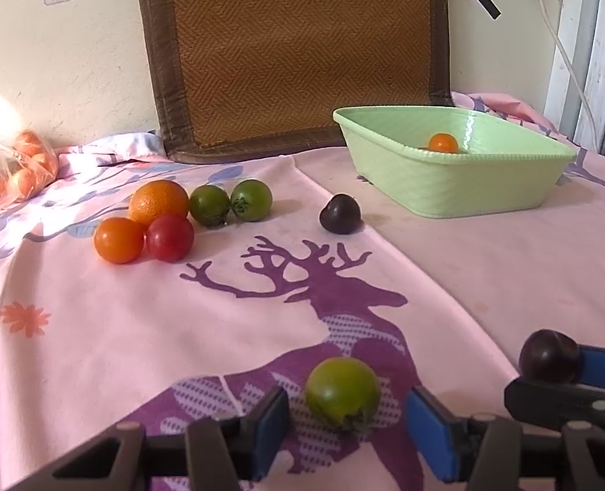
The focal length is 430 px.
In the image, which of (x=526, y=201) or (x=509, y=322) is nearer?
(x=509, y=322)

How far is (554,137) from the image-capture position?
1.833 feet

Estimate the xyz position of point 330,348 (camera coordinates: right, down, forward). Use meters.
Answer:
(0.012, 0.045, 0.187)

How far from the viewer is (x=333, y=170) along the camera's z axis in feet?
1.27

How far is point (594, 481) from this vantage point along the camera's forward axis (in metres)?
0.05

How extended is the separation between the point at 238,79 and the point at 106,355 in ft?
1.27

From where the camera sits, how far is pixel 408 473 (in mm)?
133

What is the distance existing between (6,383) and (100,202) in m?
0.21

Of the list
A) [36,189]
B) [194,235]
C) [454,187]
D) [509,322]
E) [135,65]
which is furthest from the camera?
[135,65]

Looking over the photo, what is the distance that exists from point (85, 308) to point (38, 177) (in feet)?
0.86

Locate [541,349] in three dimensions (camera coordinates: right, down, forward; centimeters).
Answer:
(9.6, 4.1, 15.2)

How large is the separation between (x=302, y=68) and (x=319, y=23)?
0.06 meters

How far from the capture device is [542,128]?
582 mm

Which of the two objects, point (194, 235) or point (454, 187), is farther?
point (454, 187)

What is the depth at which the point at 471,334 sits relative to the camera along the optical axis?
191 millimetres

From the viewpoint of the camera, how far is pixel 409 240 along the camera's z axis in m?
0.27

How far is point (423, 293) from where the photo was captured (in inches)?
8.76

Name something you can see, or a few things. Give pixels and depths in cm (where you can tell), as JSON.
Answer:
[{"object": "white cable", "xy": [545, 14]}, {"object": "woven brown cushion", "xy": [294, 18], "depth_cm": 46.6}, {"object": "green tomato", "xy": [341, 391], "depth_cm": 14.2}, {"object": "green basket", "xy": [451, 184], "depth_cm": 27.7}]
